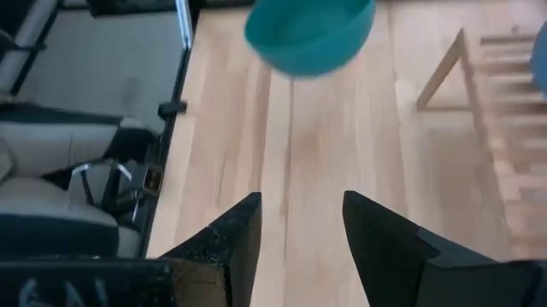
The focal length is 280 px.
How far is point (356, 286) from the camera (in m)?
0.40
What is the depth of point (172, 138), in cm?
53.1
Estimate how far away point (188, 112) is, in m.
0.55
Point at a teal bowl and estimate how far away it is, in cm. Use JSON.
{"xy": [306, 34], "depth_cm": 33.1}
